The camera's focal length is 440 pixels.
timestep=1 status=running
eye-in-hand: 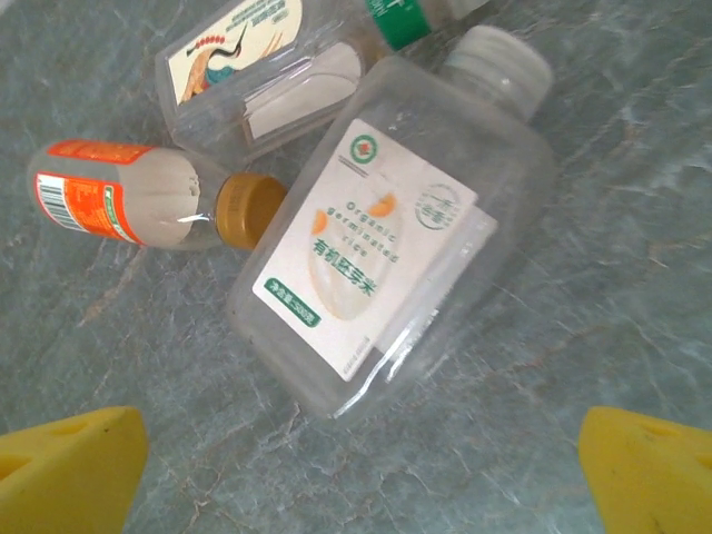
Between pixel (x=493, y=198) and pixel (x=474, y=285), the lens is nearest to pixel (x=493, y=198).
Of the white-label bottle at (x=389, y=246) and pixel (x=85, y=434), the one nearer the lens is pixel (x=85, y=434).
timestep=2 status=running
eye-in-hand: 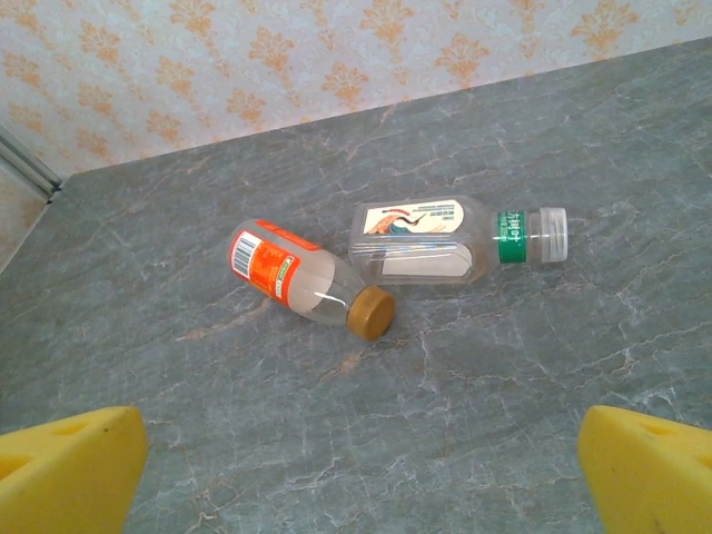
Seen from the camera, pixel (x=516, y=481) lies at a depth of 26.2 centimeters.
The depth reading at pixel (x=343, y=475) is 29.7 centimeters.
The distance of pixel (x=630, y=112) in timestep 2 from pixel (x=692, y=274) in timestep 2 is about 18.6 centimeters.
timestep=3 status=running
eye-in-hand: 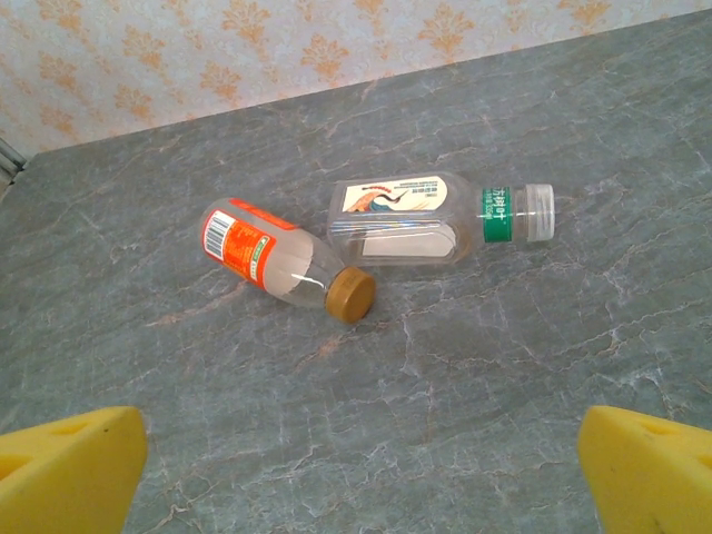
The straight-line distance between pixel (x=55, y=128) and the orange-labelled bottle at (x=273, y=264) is 55.3 centimeters.
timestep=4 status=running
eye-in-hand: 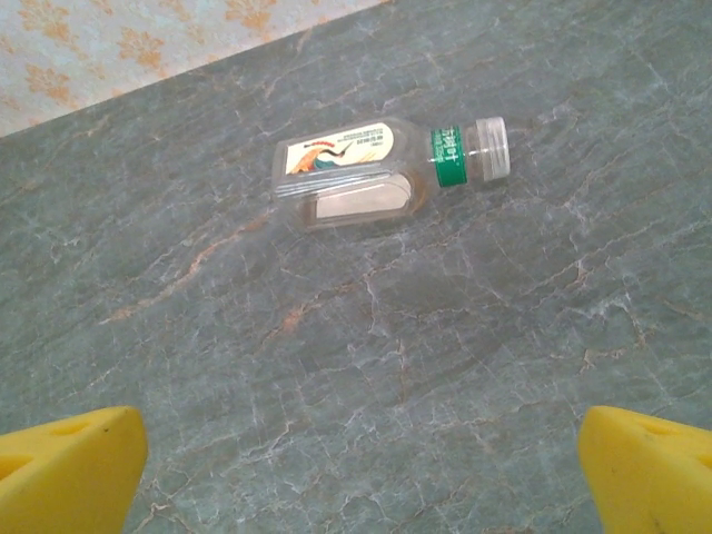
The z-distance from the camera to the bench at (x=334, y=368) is 28.9 centimeters.
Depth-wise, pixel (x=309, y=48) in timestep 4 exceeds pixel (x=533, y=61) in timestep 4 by 10.5 centimeters.
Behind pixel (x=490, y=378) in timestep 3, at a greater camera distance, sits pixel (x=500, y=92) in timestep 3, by 15.5 centimeters.
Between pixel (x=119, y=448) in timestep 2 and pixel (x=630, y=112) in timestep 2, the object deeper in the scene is pixel (x=630, y=112) in timestep 2.
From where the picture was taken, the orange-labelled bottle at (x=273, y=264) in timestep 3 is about 32.7 centimeters away.
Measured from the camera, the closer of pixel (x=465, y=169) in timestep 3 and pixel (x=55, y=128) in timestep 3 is pixel (x=465, y=169) in timestep 3.
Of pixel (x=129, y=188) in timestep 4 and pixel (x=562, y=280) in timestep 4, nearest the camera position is pixel (x=562, y=280) in timestep 4.
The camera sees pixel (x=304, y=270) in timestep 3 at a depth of 32.5 centimeters.
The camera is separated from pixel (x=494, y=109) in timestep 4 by 34.6 centimeters.
